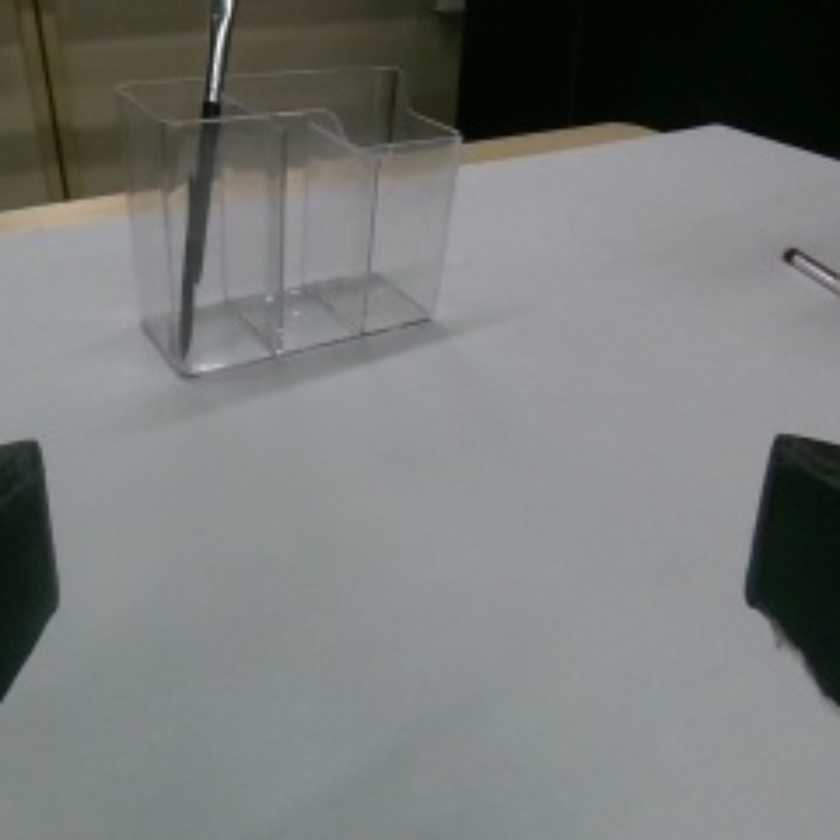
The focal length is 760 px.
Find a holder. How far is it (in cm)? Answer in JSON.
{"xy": [334, 166], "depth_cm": 28.3}
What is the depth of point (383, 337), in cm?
34.1
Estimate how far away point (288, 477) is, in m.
0.260
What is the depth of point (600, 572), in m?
0.231
